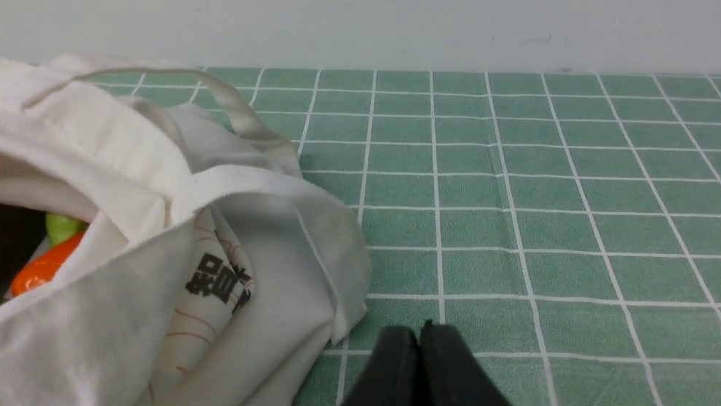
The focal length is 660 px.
Depth to the bag at (138, 257), please. Give it in centimetres. Roughly is fine.
Answer:
I'd estimate 22 cm.
Tell me the distance from the camera to the spot at pixel (711, 355). Give it in centimetres. Roughly is fine.
Answer:
The spot at pixel (711, 355) sits about 34 cm away.
What's the camera depth reading for the spot at pixel (708, 186) in centimetres? Roughly is fine.
Answer:
Around 45 cm.
Can you tell me which is farther away, the spot at pixel (640, 260) or the spot at pixel (221, 264)?
Answer:
I think the spot at pixel (640, 260).
depth of the spot at pixel (488, 170)
Give it in centimetres. Roughly is fine.
Answer:
Roughly 47 cm.
What depth does the camera see the spot at pixel (623, 245) at in centimetres? Roughly is fine.
Answer:
Somewhere near 41 cm.
What's the range from the camera to the spot at pixel (440, 199) in centimetres? Roughly is fine.
Answer:
It's about 45 cm away.
